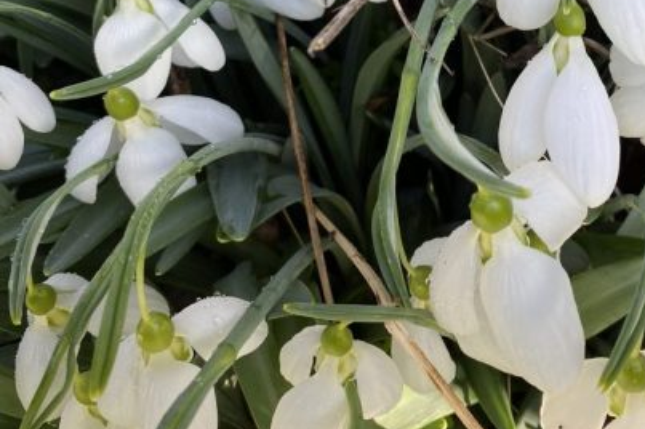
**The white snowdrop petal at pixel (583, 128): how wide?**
11 millimeters wide.

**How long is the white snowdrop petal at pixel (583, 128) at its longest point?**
close to 25 millimeters

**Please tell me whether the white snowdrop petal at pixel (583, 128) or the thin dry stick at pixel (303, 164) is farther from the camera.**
The thin dry stick is farther.

